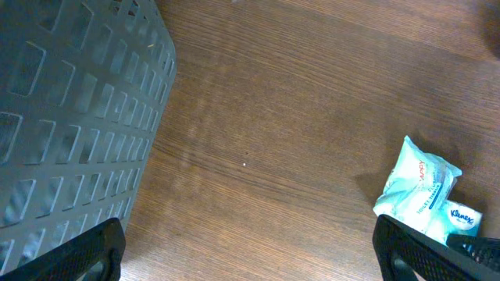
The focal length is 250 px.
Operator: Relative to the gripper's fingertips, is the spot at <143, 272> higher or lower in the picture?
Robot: Lower
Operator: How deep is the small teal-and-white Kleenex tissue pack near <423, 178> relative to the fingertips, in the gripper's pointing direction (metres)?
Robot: 0.183 metres
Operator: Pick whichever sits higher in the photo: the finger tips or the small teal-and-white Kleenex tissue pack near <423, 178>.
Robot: The small teal-and-white Kleenex tissue pack near <423, 178>
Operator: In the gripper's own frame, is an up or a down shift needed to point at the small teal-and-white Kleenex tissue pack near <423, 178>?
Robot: Down
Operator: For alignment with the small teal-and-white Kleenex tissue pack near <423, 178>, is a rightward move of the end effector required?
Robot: Yes
